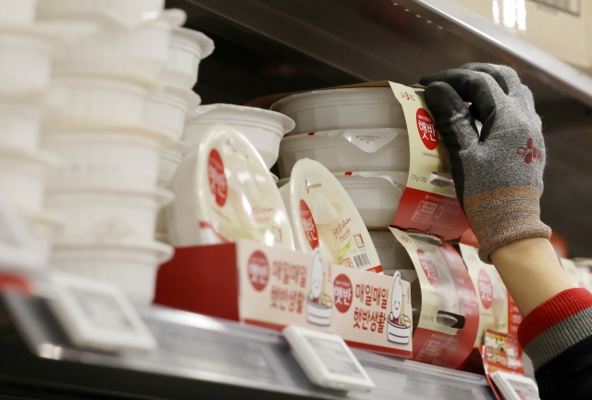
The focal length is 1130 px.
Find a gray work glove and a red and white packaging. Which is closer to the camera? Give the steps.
Gray work glove: at (492, 151), depth ≈ 119.5 cm
Red and white packaging: at (289, 293), depth ≈ 90.3 cm
Depths: 90.3 < 119.5
Answer: red and white packaging
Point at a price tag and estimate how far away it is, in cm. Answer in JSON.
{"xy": [98, 315], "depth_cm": 73.9}
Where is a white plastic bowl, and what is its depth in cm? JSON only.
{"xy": [342, 109], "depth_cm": 121.2}
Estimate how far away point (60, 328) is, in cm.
72.3
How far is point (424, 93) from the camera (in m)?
1.235
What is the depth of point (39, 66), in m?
0.762
